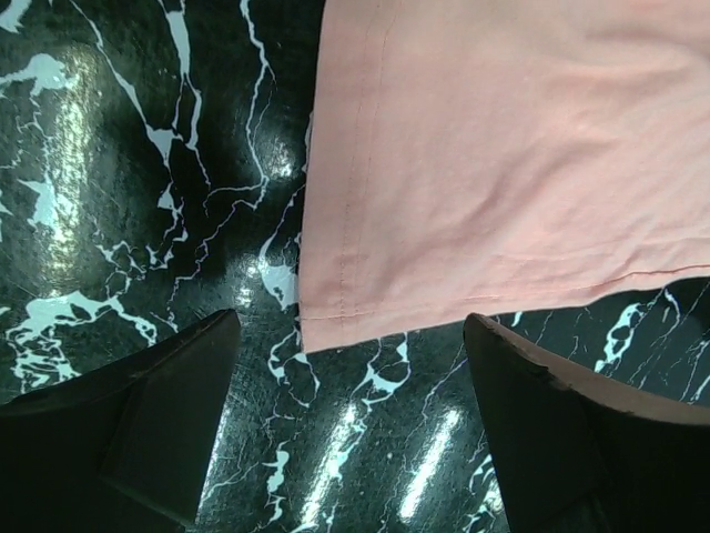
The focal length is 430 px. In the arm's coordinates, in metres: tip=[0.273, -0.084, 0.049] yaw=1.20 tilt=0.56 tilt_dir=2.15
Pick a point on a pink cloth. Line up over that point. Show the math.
Pink cloth: at (511, 149)
Spot straight below the gripper: (324, 286)
Error right in the picture ≈ 0.086 m
Error up in the picture ≈ 0.050 m
Picture right, in the arm's axes = (cos(yaw), sin(yaw)) = (cos(1.20), sin(1.20)) = (0.362, 0.932)
Picture up, in the arm's axes = (-sin(yaw), cos(yaw)) = (-0.932, 0.362)
Move = error right × picture right + error up × picture up = 0.086 × (0.362, 0.932) + 0.050 × (-0.932, 0.362) = (-0.015, 0.098) m
New position = tip + move = (0.273, -0.084) + (-0.015, 0.098) = (0.258, 0.014) m
Distance to move = √((-0.015)² + 0.098²) = 0.099 m
Lined up before the move (within 0.02 m)? 0.099 ≥ 0.02, so no
